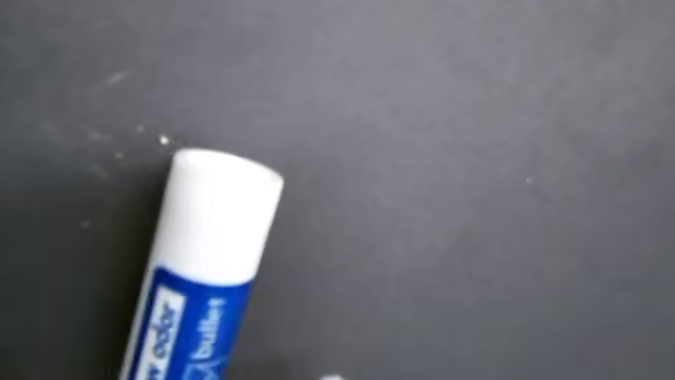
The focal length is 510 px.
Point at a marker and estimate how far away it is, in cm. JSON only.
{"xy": [220, 202], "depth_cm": 7.9}
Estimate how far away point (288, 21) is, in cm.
9.0
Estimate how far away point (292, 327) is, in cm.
10.2
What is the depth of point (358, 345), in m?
0.104
